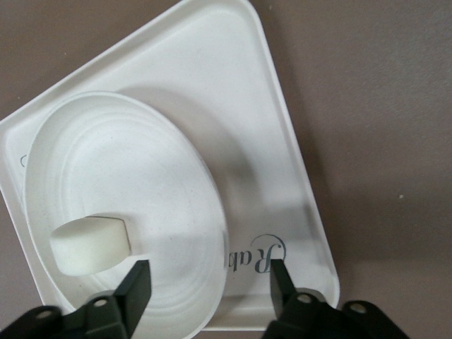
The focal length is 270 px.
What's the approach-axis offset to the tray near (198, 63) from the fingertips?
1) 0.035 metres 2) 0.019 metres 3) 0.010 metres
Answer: 1
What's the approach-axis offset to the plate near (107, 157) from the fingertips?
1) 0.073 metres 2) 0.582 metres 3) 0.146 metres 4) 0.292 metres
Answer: 1
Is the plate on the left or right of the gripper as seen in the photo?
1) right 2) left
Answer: 2
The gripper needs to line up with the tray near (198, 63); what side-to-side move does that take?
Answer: Left by 0.008 metres
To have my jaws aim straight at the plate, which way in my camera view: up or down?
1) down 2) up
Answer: 2
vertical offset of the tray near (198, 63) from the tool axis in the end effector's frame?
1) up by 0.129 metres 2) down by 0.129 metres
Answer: 1
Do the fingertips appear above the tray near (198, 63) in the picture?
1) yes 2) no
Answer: 2
